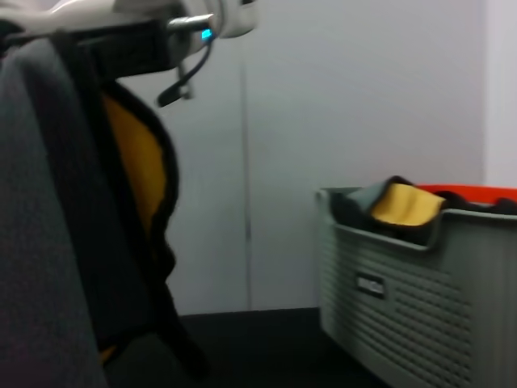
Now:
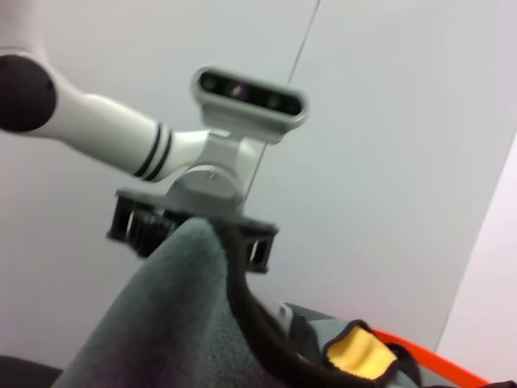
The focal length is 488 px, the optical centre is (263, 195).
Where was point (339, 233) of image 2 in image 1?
[351, 107]
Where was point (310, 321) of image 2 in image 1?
[348, 194]
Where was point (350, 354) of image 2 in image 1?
[396, 208]
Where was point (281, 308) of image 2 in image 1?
[317, 193]
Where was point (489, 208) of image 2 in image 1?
[494, 28]
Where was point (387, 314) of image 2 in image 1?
[424, 170]
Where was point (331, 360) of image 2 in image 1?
[377, 218]
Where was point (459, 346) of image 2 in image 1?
[504, 174]
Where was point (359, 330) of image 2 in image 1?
[397, 185]
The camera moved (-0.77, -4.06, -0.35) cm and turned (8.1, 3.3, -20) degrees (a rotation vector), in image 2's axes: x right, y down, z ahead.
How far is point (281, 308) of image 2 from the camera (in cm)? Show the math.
Same point in image 1: (317, 193)
Lens distortion: small
Corrected for the turn = (317, 193) rotated by (-8.1, -3.3, 20) degrees = (275, 275)
Parallax in y = 275 − 308 = -33 px
Pixels from centre = 275 − 195 = 80 px
Depth = (focal length × move down − pixels from centre × move ahead) / parallax = (488 × (-4.06) − 80 × (-0.35)) / (-33) = (-1981.28 − (-28)) / (-33) = -1953.28 / (-33) = 59.2 cm
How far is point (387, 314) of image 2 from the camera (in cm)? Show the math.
Same point in image 1: (424, 170)
Lens distortion: small
Corrected for the turn = (424, 170) rotated by (-8.1, -3.3, 20) degrees = (382, 289)
Parallax in y = 289 − 314 = -25 px
Pixels from centre = 289 − 195 = 94 px
Depth = (focal length × move down − pixels from centre × move ahead) / parallax = (488 × (-4.06) − 94 × (-0.35)) / (-25) = (-1981.28 − (-32.9)) / (-25) = -1948.38 / (-25) = 77.9 cm
